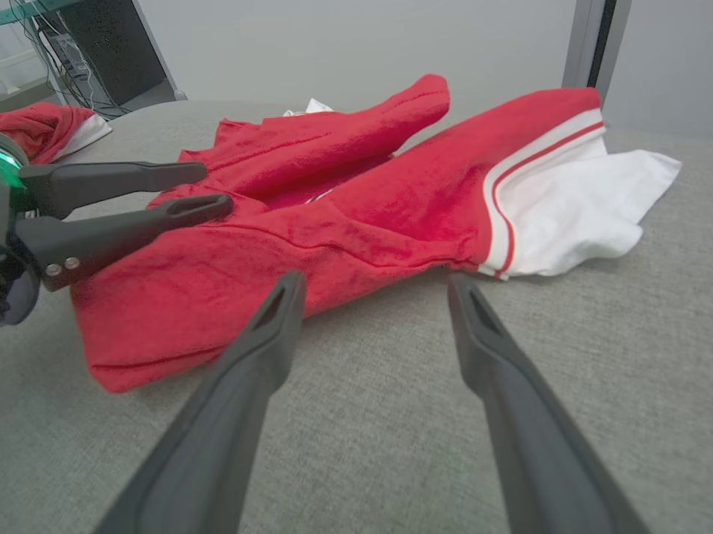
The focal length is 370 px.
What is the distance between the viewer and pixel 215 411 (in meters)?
0.07

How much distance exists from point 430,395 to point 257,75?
881 mm

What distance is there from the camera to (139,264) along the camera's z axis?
5.82 inches

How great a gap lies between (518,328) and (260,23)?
2.712 feet

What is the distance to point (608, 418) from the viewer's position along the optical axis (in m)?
0.12

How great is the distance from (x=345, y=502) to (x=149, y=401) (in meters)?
0.10

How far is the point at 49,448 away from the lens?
0.524 ft

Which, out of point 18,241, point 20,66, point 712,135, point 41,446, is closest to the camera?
point 18,241

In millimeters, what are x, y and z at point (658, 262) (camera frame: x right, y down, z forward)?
(144, -2, 162)

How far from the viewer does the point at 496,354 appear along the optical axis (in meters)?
0.08

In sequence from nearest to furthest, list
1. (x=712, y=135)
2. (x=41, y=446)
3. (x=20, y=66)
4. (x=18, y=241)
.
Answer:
(x=18, y=241) < (x=41, y=446) < (x=712, y=135) < (x=20, y=66)

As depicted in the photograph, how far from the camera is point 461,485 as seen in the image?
11.5cm

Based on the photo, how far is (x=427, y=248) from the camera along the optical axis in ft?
0.52

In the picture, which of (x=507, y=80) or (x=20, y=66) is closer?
(x=507, y=80)

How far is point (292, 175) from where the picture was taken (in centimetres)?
19.5

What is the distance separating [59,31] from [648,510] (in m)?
2.08

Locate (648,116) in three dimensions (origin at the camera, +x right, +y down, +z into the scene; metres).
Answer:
(0.424, -0.220, 0.489)

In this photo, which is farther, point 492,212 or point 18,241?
point 492,212

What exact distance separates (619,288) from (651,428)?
0.210 feet

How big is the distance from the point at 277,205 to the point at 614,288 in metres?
0.17

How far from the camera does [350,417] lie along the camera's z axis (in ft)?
0.45

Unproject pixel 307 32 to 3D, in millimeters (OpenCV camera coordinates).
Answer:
(-93, -450, 692)

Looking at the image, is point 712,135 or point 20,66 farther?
point 20,66
